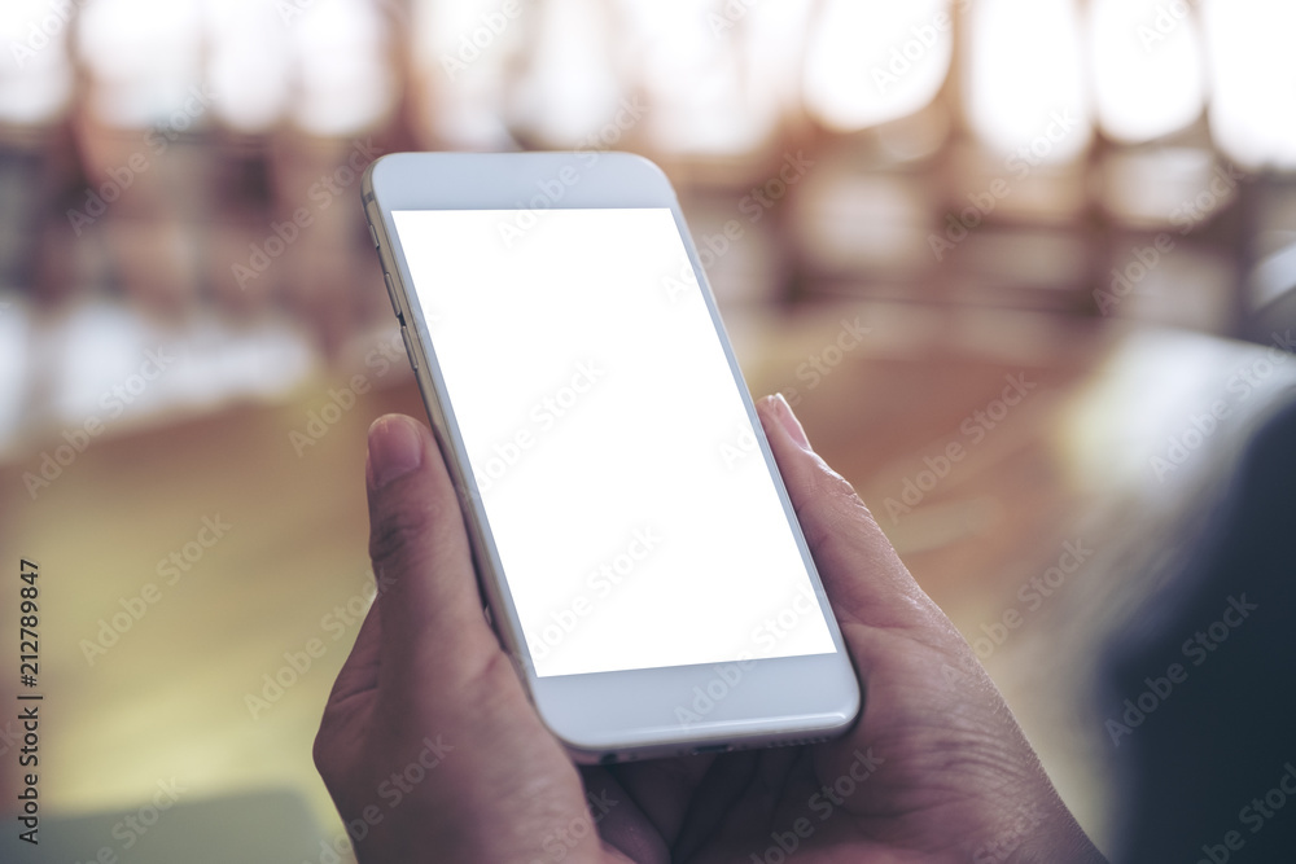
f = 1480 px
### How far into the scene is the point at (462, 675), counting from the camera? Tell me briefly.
I'd say 22.8 centimeters.

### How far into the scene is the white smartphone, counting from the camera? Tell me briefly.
I'd say 26.3 centimeters.

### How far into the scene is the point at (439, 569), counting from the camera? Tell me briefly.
I'd say 23.4 centimeters.

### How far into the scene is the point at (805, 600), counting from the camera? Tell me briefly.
I'd say 26.0 centimeters.

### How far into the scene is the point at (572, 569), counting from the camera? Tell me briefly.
I'd say 24.9 centimeters.

